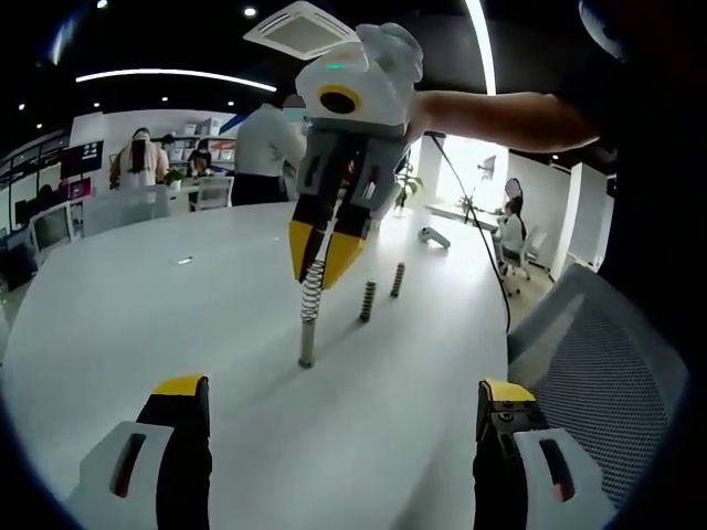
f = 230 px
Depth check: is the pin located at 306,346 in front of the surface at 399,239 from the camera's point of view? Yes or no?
Yes.
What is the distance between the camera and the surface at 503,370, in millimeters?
About 234 mm.
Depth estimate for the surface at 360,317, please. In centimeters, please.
About 31.3 cm.
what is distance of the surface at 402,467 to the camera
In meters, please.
About 0.129 m.
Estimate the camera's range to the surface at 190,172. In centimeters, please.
About 296.1 cm.
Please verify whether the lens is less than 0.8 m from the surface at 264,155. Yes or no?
No.
